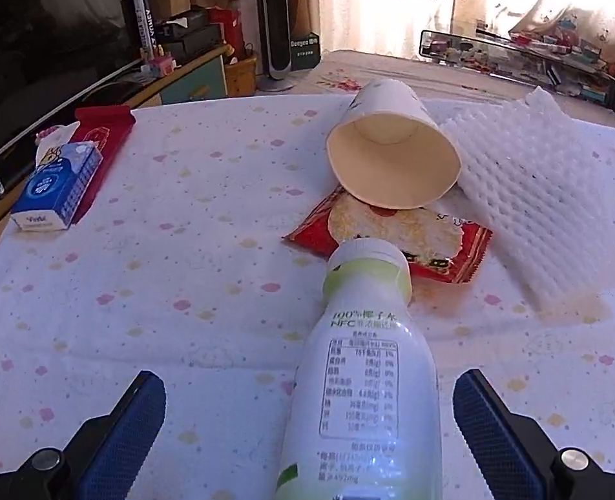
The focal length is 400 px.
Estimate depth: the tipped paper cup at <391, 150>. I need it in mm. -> Approximately 225 millimeters
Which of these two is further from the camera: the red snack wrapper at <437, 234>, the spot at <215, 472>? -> The red snack wrapper at <437, 234>
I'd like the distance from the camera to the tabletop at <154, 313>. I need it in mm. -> Approximately 199 millimeters
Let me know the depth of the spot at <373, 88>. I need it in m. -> Approximately 0.250 meters
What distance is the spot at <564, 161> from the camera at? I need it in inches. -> Approximately 8.1 inches
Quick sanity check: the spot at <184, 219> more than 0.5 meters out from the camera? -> No
